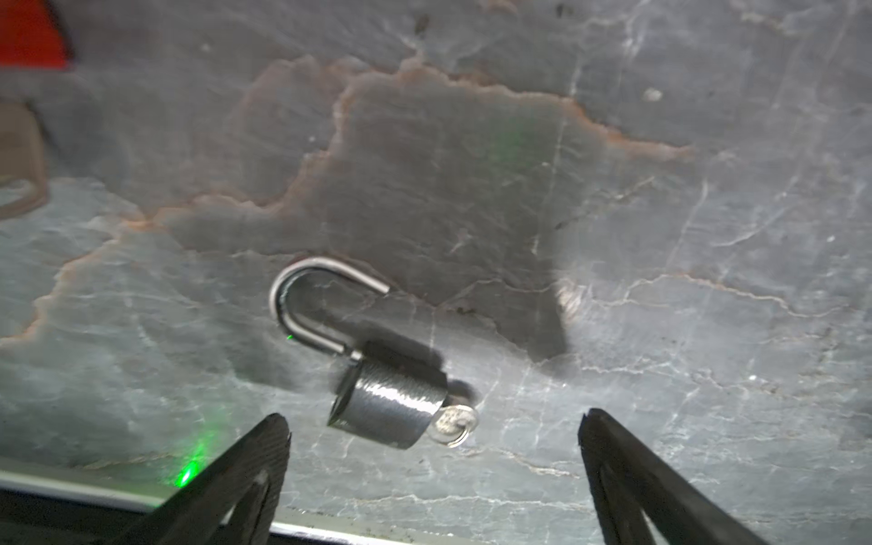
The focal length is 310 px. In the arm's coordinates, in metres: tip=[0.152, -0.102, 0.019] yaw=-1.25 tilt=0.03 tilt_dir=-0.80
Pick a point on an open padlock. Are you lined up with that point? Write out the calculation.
Open padlock: pixel (391, 409)
Going straight down, the gripper lands at: (432, 423)
Gap right in the picture ≈ -0.013 m
Gap up in the picture ≈ 0.006 m
Picture right, in the arm's axes = (cos(yaw), sin(yaw)) = (cos(-1.25), sin(-1.25)) = (0.315, -0.949)
Picture up, in the arm's axes = (-sin(yaw), cos(yaw)) = (0.949, 0.315)
Move = gap right · picture right + gap up · picture up = -0.013 · (0.315, -0.949) + 0.006 · (0.949, 0.315) = (0.002, 0.014) m
New position = tip + move = (0.152, -0.102) + (0.002, 0.014) = (0.154, -0.088) m
Length of the move = √(0.002² + 0.014²) = 0.014 m
Lined up (within 0.02 m)? 0.014 < 0.02, so yes
